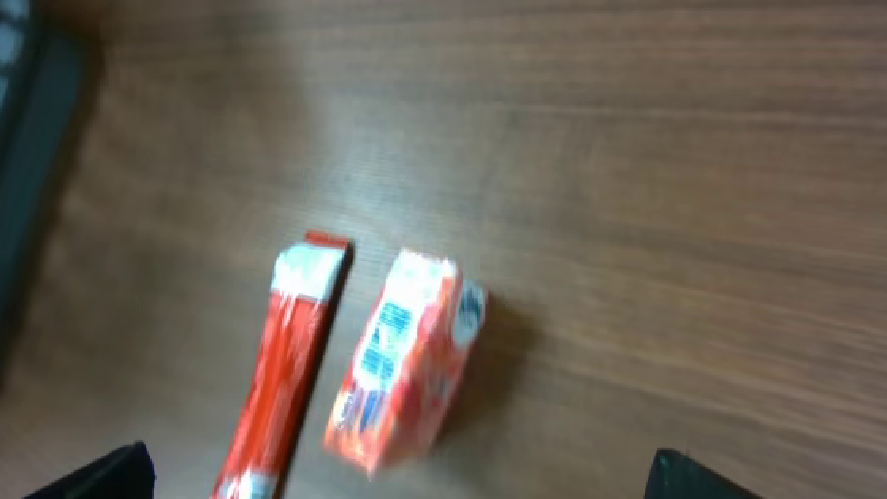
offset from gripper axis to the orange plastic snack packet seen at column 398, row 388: left: 0.1cm; down: 2.8cm
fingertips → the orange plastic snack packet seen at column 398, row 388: 7.0cm
